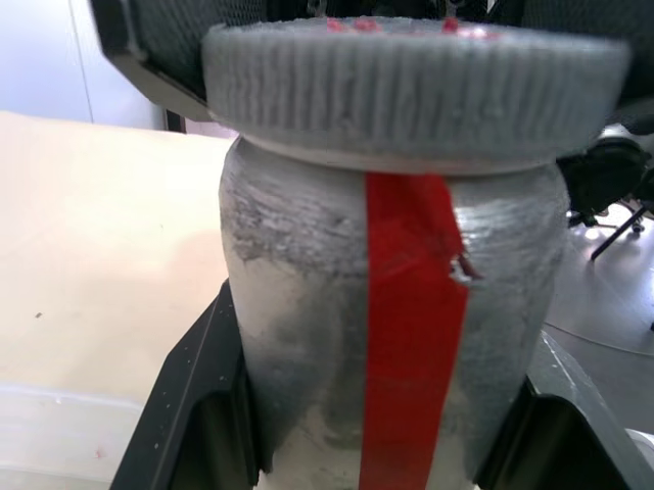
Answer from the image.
Operator: Which is further off, the spot at x=253, y=405 or the spot at x=64, y=317?
Robot: The spot at x=64, y=317
Operator: What's the camera's distance to the spot at x=530, y=376? In cm, please.
Robot: 6.0 cm
Operator: The spot at x=231, y=358 from the spot at x=198, y=328, distance? In cm, please.
Robot: 1.0 cm
Operator: So how far away from us is the spot at x=231, y=358 in this picture? In cm, please.
Robot: 6.1 cm
Operator: What is the distance between the spot at x=267, y=152 and the spot at x=253, y=405, measured point to point? In cm, please.
Robot: 4.0 cm
Operator: Please determine how far apart the spot at x=64, y=317 and the spot at x=366, y=68 are. In cm, please.
Robot: 31.7 cm
Operator: In this picture, how far from the camera is the spot at x=267, y=152? In cm, please.
Robot: 5.6 cm
